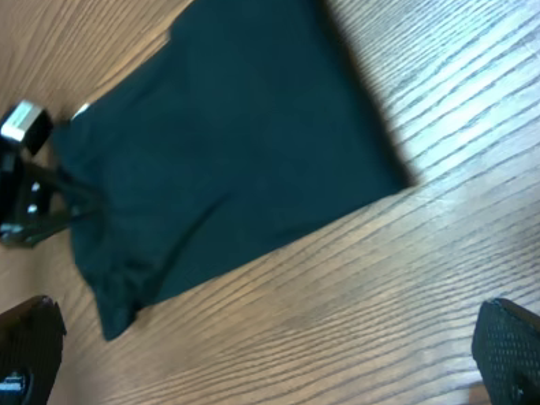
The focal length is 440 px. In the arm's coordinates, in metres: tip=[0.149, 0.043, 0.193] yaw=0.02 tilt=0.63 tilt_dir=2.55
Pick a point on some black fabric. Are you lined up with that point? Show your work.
Black fabric: pixel (231, 151)
Going straight down, the gripper lands at: (443, 193)
Offset right in the picture ≈ -0.153 m
Offset up in the picture ≈ 0.020 m
Picture right, in the arm's axes = (cos(yaw), sin(yaw)) = (cos(0.02), sin(0.02)) = (1.000, 0.020)
Picture up, in the arm's axes = (-sin(yaw), cos(yaw)) = (-0.020, 1.000)
Move = offset right × picture right + offset up × picture up = -0.153 × (1.000, 0.020) + 0.020 × (-0.020, 1.000) = (-0.153, 0.017) m
Goal = tip + move = (0.149, 0.043) + (-0.153, 0.017) = (-0.004, 0.060) m
Length of the move = √((-0.153)² + 0.017²) = 0.154 m
Lined up (within 0.02 m)? 0.154 ≥ 0.02, so no
